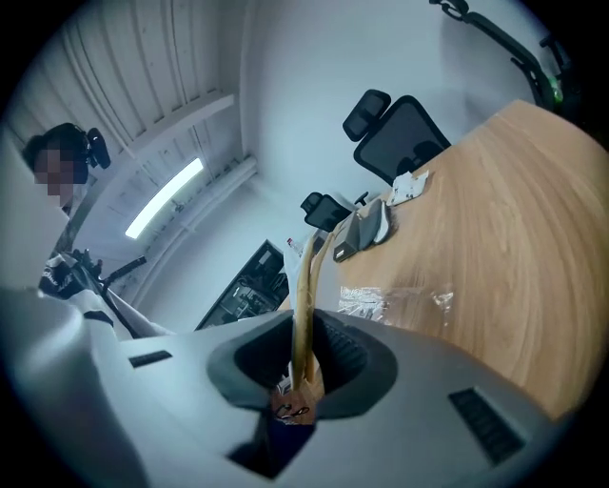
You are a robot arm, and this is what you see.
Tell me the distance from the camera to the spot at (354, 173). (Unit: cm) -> 153
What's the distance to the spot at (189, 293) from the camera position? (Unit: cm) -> 229
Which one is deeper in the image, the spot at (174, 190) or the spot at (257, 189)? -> spot at (257, 189)
